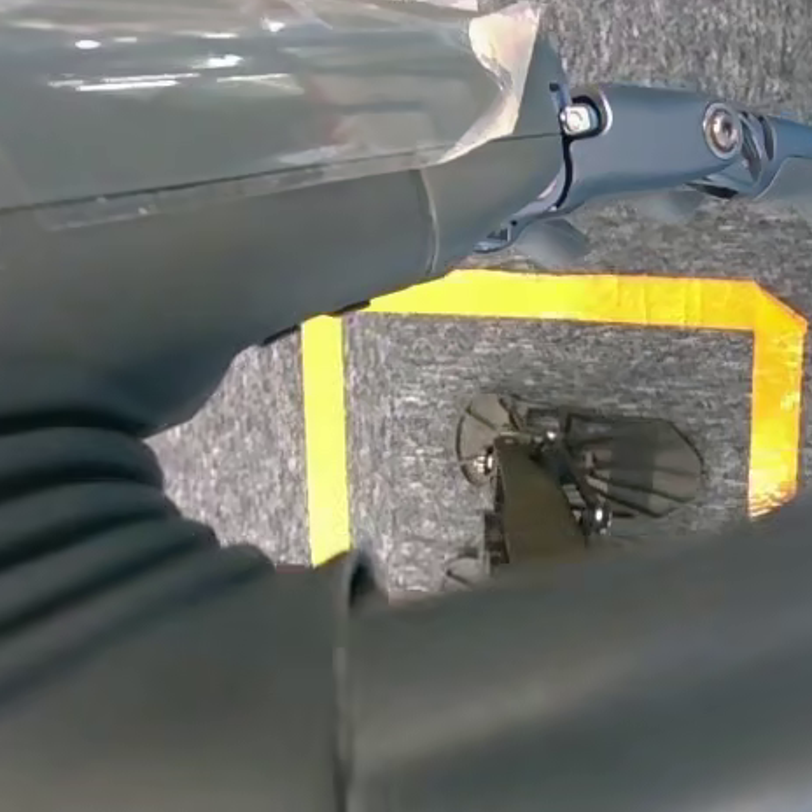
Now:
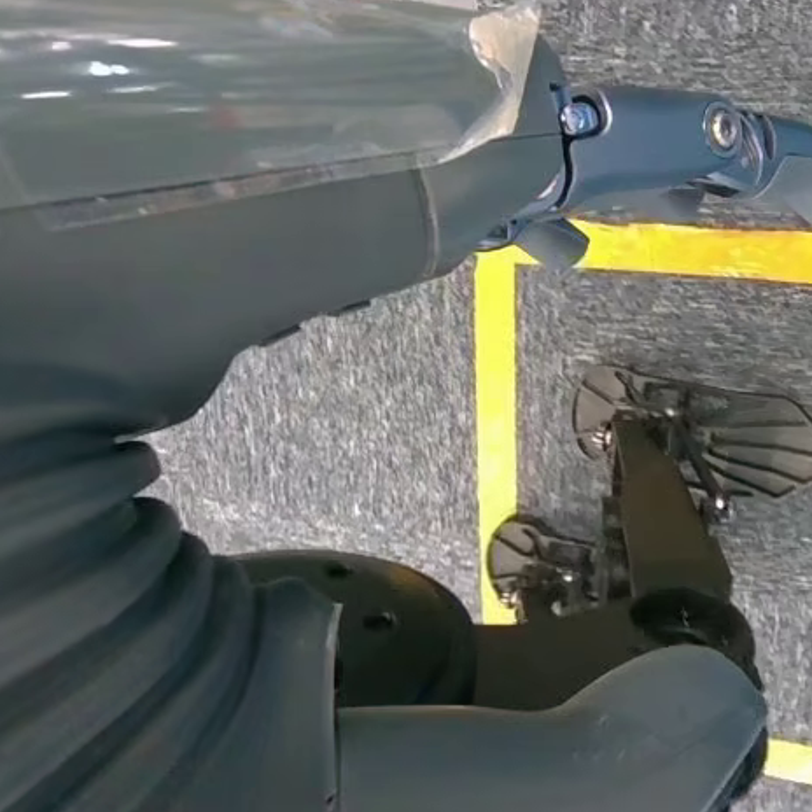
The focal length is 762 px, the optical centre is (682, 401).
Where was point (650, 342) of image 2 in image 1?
[473, 381]
